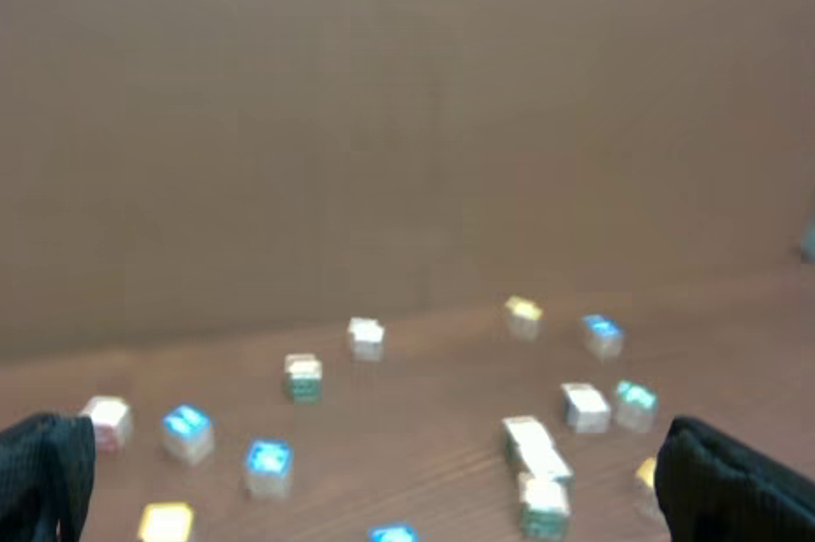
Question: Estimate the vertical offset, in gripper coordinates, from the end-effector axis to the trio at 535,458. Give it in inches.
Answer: 11.8in down

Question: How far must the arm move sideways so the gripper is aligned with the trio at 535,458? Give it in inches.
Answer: 6.1in to the right

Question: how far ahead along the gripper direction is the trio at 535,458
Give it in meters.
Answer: 0.279m

